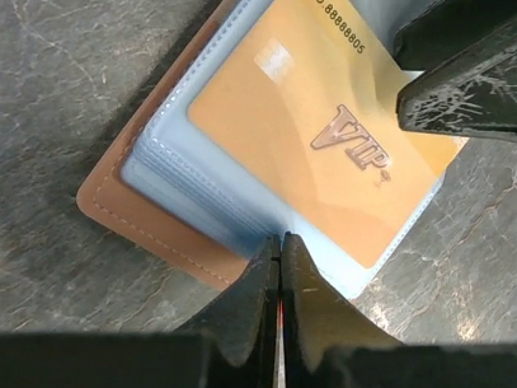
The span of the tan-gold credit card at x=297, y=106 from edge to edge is 54 millimetres.
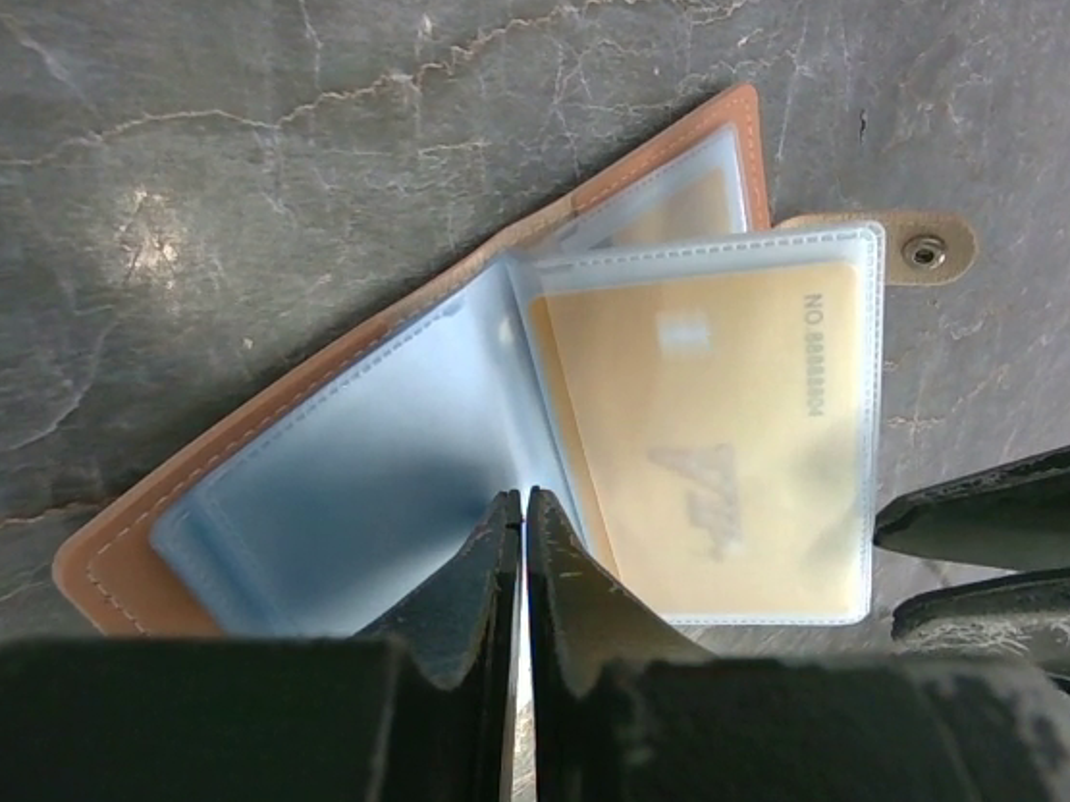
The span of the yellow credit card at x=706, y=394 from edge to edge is 56 millimetres.
